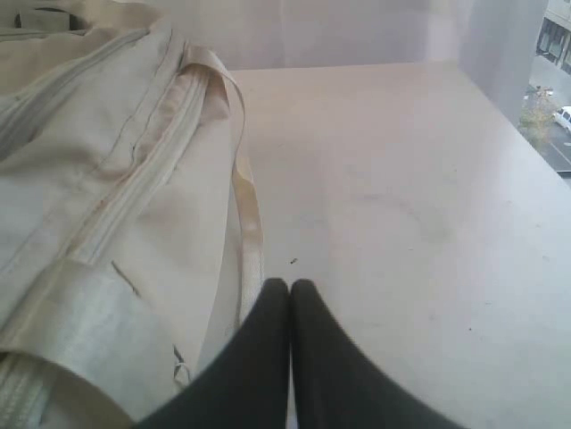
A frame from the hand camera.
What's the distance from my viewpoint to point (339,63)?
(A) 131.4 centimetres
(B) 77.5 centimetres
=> B
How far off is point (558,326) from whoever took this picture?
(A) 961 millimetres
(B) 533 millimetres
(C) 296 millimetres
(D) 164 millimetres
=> C
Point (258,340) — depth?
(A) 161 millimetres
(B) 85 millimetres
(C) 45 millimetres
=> B
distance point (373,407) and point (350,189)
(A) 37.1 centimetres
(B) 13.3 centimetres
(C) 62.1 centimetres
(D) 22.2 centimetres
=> A
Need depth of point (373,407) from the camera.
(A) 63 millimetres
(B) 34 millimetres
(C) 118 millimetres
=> A
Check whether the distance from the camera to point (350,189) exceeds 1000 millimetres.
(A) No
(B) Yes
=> A
